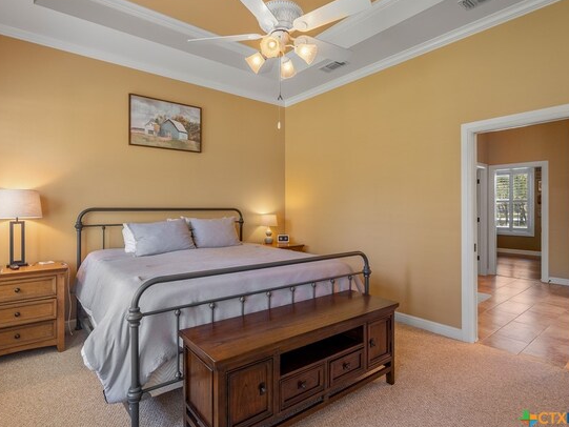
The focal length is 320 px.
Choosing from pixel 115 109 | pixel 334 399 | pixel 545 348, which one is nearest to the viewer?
pixel 334 399

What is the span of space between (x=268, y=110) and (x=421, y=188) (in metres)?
2.88

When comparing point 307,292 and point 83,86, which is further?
point 83,86

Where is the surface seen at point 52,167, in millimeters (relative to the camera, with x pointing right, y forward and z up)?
(-2570, 3396, 506)

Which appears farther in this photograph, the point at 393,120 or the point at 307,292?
the point at 393,120

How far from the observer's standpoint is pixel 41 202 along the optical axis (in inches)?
131

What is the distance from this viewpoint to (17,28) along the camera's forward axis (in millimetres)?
3141

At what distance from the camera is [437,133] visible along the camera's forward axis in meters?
3.59

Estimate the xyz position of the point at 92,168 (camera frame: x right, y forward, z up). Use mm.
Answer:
(-2283, 3659, 530)

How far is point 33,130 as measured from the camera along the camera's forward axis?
10.8 feet

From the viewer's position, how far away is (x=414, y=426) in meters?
2.03

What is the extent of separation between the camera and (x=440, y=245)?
3.56m

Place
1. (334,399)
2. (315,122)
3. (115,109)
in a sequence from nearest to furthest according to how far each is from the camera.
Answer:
1. (334,399)
2. (115,109)
3. (315,122)

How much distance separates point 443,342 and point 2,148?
4931mm

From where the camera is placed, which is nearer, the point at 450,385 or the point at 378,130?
the point at 450,385

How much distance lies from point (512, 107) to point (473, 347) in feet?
7.68

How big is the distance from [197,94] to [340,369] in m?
3.99

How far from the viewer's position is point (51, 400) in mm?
2191

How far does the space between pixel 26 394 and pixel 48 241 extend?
166 cm

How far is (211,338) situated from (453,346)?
2.63m

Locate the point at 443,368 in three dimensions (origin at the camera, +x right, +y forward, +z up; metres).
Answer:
(1.36, 2.77, -1.34)

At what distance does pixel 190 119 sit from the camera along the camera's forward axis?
174 inches

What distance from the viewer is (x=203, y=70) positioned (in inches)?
168
